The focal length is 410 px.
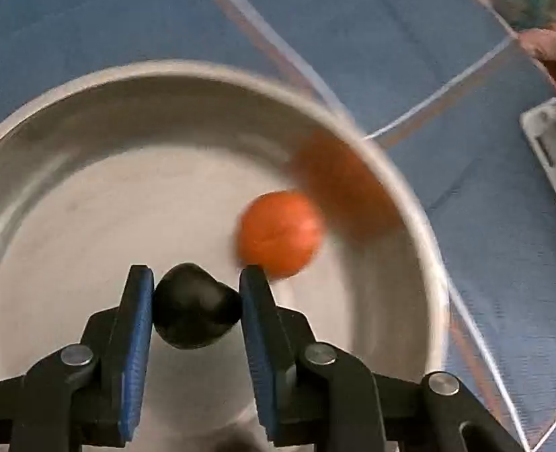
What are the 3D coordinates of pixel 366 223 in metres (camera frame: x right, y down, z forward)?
(0.041, 0.000, 0.189)

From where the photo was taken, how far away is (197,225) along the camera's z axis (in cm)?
19.4

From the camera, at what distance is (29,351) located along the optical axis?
0.164 m

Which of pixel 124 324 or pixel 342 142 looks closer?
pixel 124 324

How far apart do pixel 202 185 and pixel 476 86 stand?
19.0 cm

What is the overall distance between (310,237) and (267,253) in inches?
0.75

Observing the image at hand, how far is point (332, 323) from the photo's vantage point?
19.2cm

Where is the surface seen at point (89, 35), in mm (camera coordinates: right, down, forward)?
(-108, -111, 206)

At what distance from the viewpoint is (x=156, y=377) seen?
174 millimetres

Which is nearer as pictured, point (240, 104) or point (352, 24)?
point (240, 104)

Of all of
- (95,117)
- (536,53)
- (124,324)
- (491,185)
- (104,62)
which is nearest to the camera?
(124,324)

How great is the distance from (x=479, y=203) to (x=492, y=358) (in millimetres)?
87

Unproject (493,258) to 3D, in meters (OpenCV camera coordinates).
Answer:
(0.124, 0.022, 0.214)

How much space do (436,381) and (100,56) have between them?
8.74 inches

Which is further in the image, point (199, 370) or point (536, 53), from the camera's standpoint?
point (536, 53)

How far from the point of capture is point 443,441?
0.063m

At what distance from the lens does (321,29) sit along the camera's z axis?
233 mm

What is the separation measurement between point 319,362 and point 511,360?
0.181m

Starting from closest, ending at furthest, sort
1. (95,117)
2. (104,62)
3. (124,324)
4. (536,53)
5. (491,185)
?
(124,324)
(95,117)
(104,62)
(491,185)
(536,53)

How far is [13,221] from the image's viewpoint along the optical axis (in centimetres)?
17.2

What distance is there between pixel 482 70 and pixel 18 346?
32.0 cm

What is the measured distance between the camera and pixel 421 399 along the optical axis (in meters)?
0.078

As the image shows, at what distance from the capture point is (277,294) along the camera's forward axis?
19.3cm
